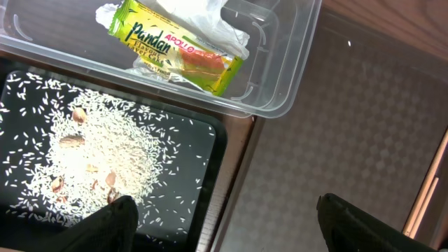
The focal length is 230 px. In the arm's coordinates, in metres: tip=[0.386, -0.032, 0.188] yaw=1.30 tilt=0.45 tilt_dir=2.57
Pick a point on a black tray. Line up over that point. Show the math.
Black tray: at (203, 143)
Where the gripper would land: (203, 148)
Offset right in the image ≈ 0.000 m
Offset up in the image ≈ 0.007 m
Image right, in the arm's axes = (cos(yaw), sin(yaw)) = (cos(1.30), sin(1.30)) = (0.267, 0.964)
Image up, in the arm's axes = (-sin(yaw), cos(yaw)) = (-0.964, 0.267)
Move = offset right × image right + offset up × image up = 0.000 × (0.267, 0.964) + 0.007 × (-0.964, 0.267) = (-0.007, 0.002) m
Target = tip + move = (0.386, -0.032) + (-0.007, 0.002) = (0.379, -0.030) m
Distance to move = √((-0.007)² + 0.002²) = 0.007 m
Lined up already (within 0.02 m)? 0.007 < 0.02, so yes
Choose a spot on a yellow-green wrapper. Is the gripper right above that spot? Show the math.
Yellow-green wrapper: at (173, 51)
Where the gripper would land: (203, 148)
Offset right in the image ≈ -0.035 m
Offset up in the image ≈ 0.111 m
Image right, in the arm's axes = (cos(yaw), sin(yaw)) = (cos(1.30), sin(1.30)) = (0.267, 0.964)
Image up, in the arm's axes = (-sin(yaw), cos(yaw)) = (-0.964, 0.267)
Move = offset right × image right + offset up × image up = -0.035 × (0.267, 0.964) + 0.111 × (-0.964, 0.267) = (-0.116, -0.004) m
Target = tip + move = (0.386, -0.032) + (-0.116, -0.004) = (0.270, -0.036) m
Distance to move = √((-0.116)² + (-0.004)²) = 0.116 m
Lined up (within 0.02 m)? 0.116 ≥ 0.02, so no
